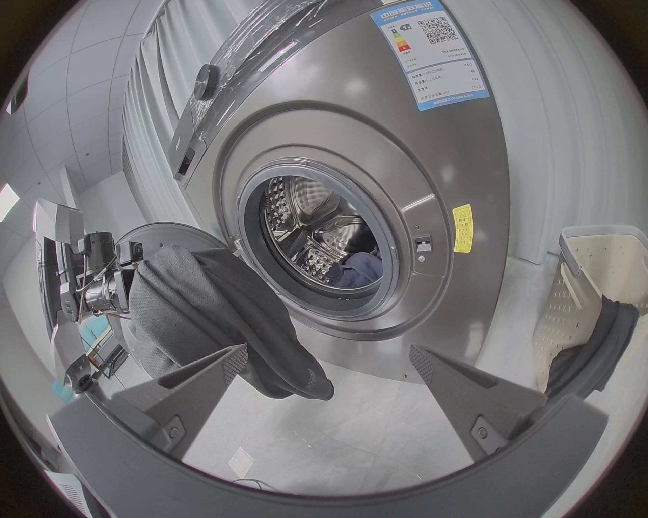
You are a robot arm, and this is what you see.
Checking the surface at (x=217, y=398) against the surface at (x=404, y=196), the farther from the camera turns out to be the surface at (x=404, y=196).
Checking the machine at pixel (x=327, y=350) against the surface at (x=425, y=353), the farther from the camera turns out to be the machine at pixel (x=327, y=350).
Checking the surface at (x=195, y=150) against the surface at (x=246, y=140), the farther from the camera turns out to be the surface at (x=195, y=150).
